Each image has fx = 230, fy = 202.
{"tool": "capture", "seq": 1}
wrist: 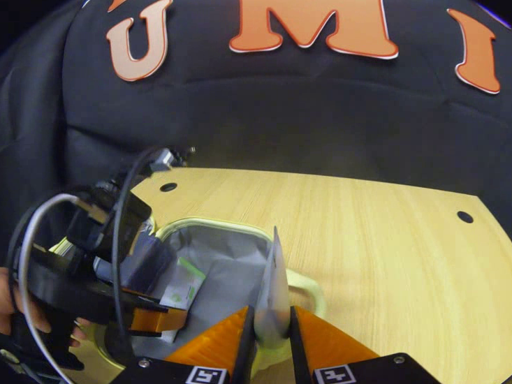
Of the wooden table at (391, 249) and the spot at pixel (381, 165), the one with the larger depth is the spot at pixel (381, 165).
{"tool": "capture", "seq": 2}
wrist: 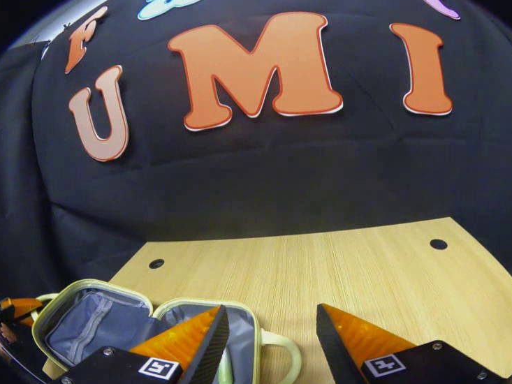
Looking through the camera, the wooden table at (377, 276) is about 42 cm away.
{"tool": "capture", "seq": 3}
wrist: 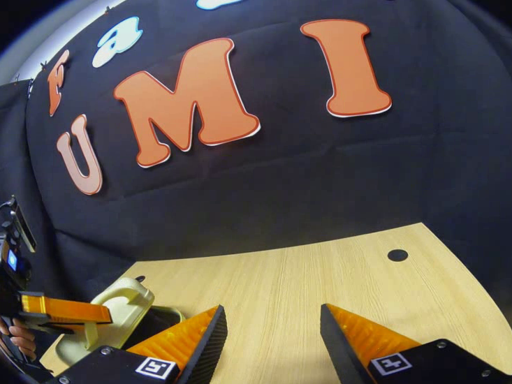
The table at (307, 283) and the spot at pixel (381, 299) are 18 cm apart.
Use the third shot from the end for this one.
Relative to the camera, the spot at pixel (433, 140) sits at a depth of 45 cm.
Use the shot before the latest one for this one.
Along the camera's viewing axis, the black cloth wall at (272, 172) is 56 cm out.
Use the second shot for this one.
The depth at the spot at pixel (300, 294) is 42 cm.
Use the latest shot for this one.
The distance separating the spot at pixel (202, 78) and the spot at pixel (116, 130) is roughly 30 cm.
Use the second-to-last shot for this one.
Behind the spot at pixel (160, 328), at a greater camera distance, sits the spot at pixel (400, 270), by 12 cm.
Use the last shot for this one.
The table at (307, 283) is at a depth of 47 cm.
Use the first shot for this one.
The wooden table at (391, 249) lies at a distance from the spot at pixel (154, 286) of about 41 cm.
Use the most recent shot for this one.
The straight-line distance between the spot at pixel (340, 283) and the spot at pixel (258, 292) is 19 cm.
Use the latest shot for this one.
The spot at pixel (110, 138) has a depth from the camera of 58 cm.
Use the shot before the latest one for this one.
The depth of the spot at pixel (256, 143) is 53 cm.
